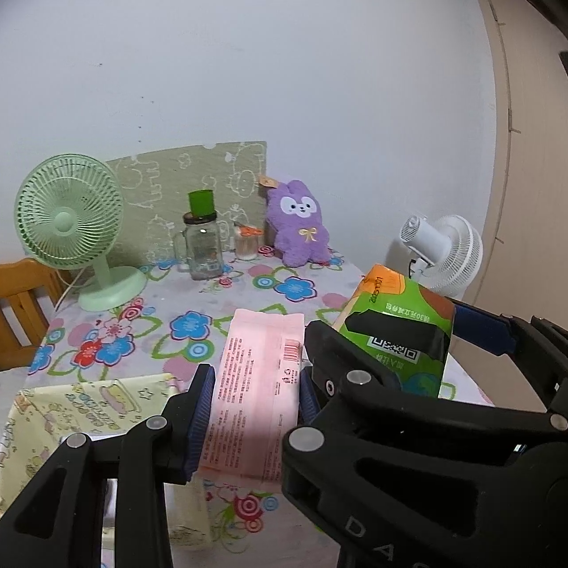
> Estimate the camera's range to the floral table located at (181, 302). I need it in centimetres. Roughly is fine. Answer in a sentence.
The range from the camera to the floral table located at (181, 302) is 52 centimetres.
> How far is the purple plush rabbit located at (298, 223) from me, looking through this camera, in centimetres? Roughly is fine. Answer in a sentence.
The purple plush rabbit located at (298, 223) has a depth from the camera of 60 centimetres.
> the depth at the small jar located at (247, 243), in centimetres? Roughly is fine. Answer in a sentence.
The camera is separated from the small jar located at (247, 243) by 64 centimetres.
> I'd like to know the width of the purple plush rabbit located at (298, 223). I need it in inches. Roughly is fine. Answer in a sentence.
To fit around the purple plush rabbit located at (298, 223), the fingers should spread 5 inches.
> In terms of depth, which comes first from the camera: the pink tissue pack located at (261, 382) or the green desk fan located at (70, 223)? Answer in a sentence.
Of the two, the pink tissue pack located at (261, 382) and the green desk fan located at (70, 223), the one nearest the camera is the pink tissue pack.
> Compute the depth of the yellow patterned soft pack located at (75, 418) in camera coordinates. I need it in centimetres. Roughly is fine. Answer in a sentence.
The distance between the lens and the yellow patterned soft pack located at (75, 418) is 24 centimetres.
